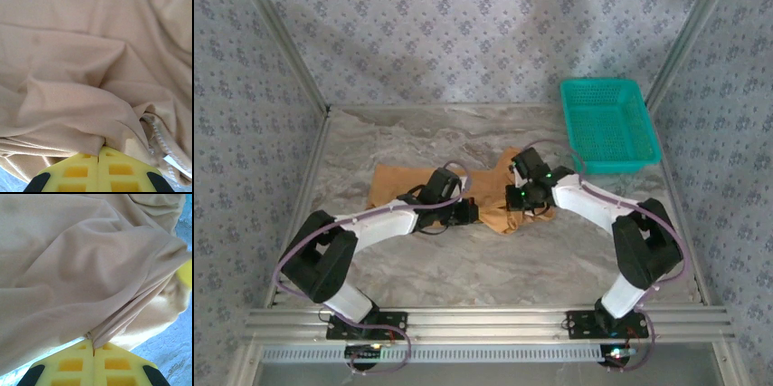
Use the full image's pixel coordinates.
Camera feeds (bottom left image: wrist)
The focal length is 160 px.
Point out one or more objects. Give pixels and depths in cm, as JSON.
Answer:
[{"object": "t-shirt", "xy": [61, 266], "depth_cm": 11.8}]

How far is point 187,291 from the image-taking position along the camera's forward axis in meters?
0.128

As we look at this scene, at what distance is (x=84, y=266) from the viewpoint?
0.113 m

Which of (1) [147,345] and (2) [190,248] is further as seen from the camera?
(2) [190,248]

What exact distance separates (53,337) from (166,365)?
0.225 m

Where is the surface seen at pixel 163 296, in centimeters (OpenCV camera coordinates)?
(5.3, 0.5, 12.4)

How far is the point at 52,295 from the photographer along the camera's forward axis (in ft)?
0.373

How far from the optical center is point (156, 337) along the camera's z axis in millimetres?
234

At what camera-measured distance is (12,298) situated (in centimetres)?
10.5

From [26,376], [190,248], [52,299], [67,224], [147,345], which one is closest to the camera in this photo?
[26,376]

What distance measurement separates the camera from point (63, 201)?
0.142 metres

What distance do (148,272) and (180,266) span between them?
1.13 inches

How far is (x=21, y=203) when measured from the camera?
0.122m

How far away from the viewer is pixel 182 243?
0.126 metres

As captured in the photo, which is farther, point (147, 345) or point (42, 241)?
point (147, 345)

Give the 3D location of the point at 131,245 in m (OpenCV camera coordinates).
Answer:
(0.026, -0.033, 0.115)

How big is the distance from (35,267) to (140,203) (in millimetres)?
155

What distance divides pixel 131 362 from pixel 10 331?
0.078 m
